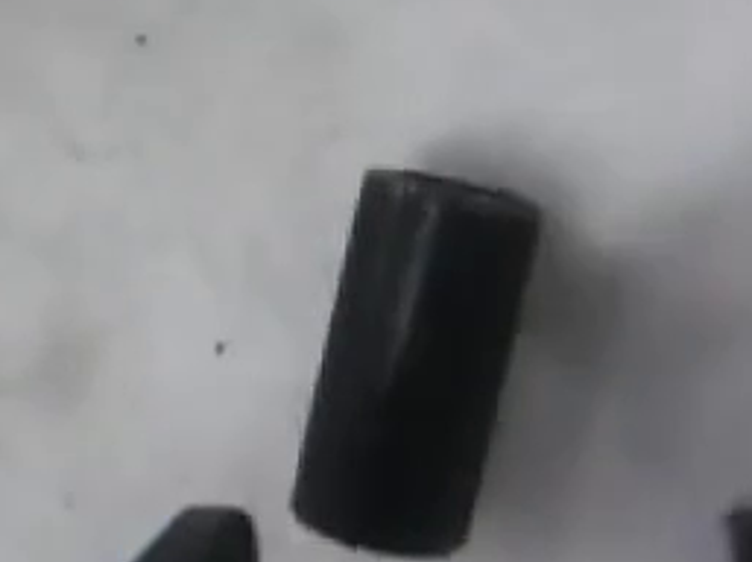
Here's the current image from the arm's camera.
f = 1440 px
How far is the short black sleeve from where the picture was taken?
(A) 27.3 centimetres
(B) 13.0 centimetres
-> (B) 13.0 centimetres
Quick question, how long is the short black sleeve?
(A) 6.1 centimetres
(B) 3.4 centimetres
(C) 11.0 centimetres
(D) 1.9 centimetres
-> (B) 3.4 centimetres
What's the short black sleeve's width?
-> 1.6 centimetres
